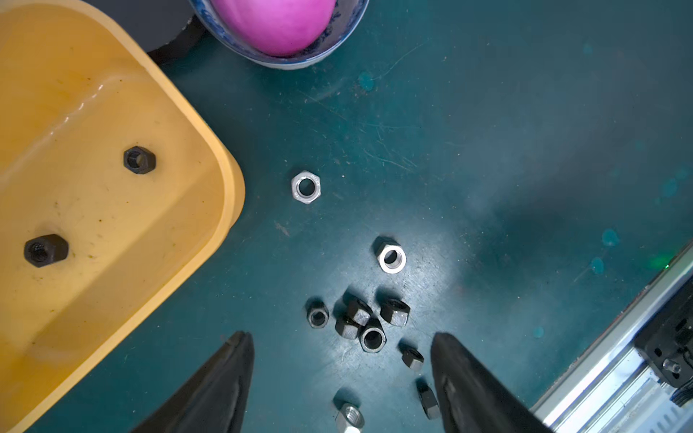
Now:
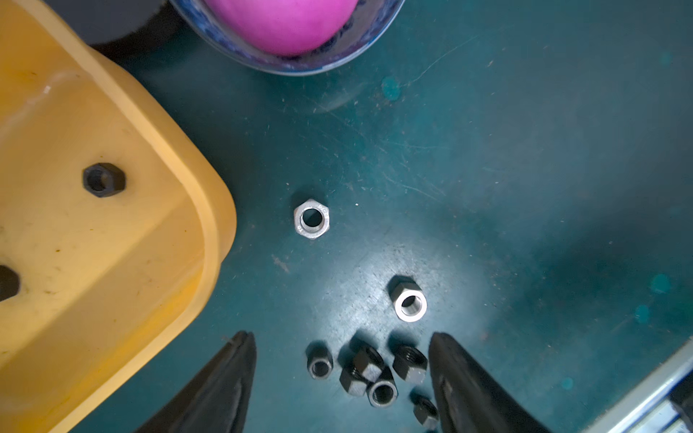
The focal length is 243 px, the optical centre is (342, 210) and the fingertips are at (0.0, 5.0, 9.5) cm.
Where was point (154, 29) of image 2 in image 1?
[181, 42]
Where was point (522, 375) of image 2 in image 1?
[497, 325]
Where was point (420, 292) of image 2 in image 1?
[400, 248]
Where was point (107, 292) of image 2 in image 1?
[138, 256]
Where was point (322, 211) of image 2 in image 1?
[314, 179]
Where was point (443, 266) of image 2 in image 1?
[419, 227]
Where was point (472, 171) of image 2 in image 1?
[437, 146]
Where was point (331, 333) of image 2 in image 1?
[327, 289]
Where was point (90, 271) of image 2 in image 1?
[125, 238]
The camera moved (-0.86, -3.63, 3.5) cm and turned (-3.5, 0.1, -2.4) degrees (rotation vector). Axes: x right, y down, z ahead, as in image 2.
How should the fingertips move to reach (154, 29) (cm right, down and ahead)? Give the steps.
In image 1: (181, 42)
Lens distortion: small
Corrected for the turn = (181, 42) rotated by (3.5, -0.1, 2.4) degrees = (181, 12)
Disparity in x = 181 - 154 = 27 px
Pixels from centre = 181 - 342 = -161 px
Depth = (focal length * move right - pixels from centre * move ahead) / disparity = (243 * (-0.86) - (-161) * 3.5) / 27 = (-208.98 - (-563.5)) / 27 = 354.52 / 27 = 13.1 cm
Right of the camera ≈ -10.2 cm
Down from the camera ≈ -9.1 cm
Offset = (right, down, depth) - fingertips = (-10.2, -9.1, 13.1) - (0.0, 5.0, 9.5) = (-10.2, -14.1, 3.6) cm
Between the fingers? no
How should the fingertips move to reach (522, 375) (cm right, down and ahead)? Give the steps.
In image 1: (497, 325)
Lens distortion: small
Corrected for the turn = (497, 325) rotated by (3.5, -0.1, 2.4) degrees = (488, 313)
Disparity in y = 313 - 375 = -62 px
Pixels from centre = 313 - 210 = 103 px
Depth = (focal length * move down - pixels from centre * move ahead) / disparity = (243 * (-3.63) - 103 * 3.5) / (-62) = (-882.09 - 360.5) / (-62) = -1242.59 / (-62) = 20.0 cm
Right of the camera ≈ 14.8 cm
Down from the camera ≈ 12.8 cm
Offset = (right, down, depth) - fingertips = (14.8, 12.8, 20.0) - (0.0, 5.0, 9.5) = (14.8, 7.8, 10.5) cm
Between the fingers? no
